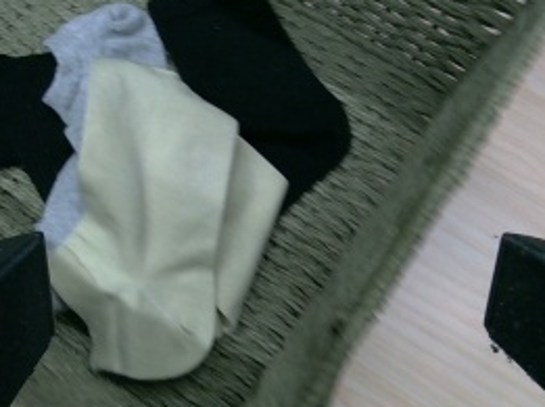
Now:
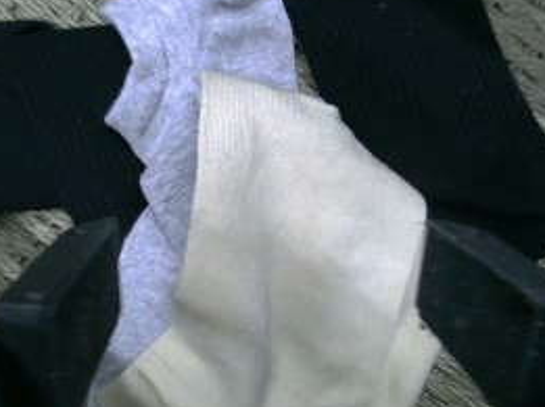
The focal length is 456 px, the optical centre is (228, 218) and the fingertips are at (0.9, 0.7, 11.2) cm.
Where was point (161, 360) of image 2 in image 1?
[80, 236]
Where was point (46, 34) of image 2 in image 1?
[8, 60]
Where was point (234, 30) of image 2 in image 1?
[123, 46]
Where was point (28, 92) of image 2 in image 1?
out of view
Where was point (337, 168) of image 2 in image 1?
[175, 101]
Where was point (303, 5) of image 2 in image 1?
[168, 31]
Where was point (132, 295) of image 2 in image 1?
[60, 200]
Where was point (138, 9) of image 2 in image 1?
[62, 38]
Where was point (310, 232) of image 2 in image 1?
[162, 141]
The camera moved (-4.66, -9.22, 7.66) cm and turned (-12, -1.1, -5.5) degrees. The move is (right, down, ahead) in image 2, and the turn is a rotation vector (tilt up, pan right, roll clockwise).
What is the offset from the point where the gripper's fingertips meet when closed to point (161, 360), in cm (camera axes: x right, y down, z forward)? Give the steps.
In image 1: (80, 236)
Lens distortion: small
With the camera's turn undone = (80, 236) rotated by (12, 1.1, 5.5) degrees = (91, 126)
Disparity in y = 126 - 360 = -234 px
Pixels from centre = 126 - 218 = -92 px
Depth = (focal length * move down - pixels from centre * move ahead) / disparity = (456 * (-9.22) - (-92) * 7.66) / (-234) = (-4204.32 - (-704.72)) / (-234) = -3499.6 / (-234) = 15.0 cm
Right of the camera = (x - centre x) * depth / focal length = (161 - 228) * 15.0 / 456 = -2.2 cm
Down from the camera = (y - centre y) * depth / focal length = (360 - 218) * 15.0 / 456 = 4.7 cm
From the fingertips = (right, down, depth) - fingertips = (-2.2, 4.7, 15.0) - (0.9, 0.7, 11.2) = (-3.1, 4.0, 3.8) cm
Between the fingers? no
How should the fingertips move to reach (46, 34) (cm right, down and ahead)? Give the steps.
In image 1: (8, 60)
Lens distortion: small
With the camera's turn undone = (8, 60) rotated by (12, 1.1, 5.5) degrees = (18, -78)
Disparity in y = -78 - 34 = -112 px
Pixels from centre = -78 - 218 = -296 px
Depth = (focal length * move down - pixels from centre * move ahead) / disparity = (456 * (-9.22) - (-296) * 7.66) / (-112) = (-4204.32 - (-2267.36)) / (-112) = -1936.96 / (-112) = 17.3 cm
Right of the camera = (x - centre x) * depth / focal length = (46 - 228) * 17.3 / 456 = -6.9 cm
Down from the camera = (y - centre y) * depth / focal length = (34 - 218) * 17.3 / 456 = -7.0 cm
From the fingertips = (right, down, depth) - fingertips = (-6.9, -7.0, 17.3) - (0.9, 0.7, 11.2) = (-7.8, -7.7, 6.1) cm
Between the fingers? no
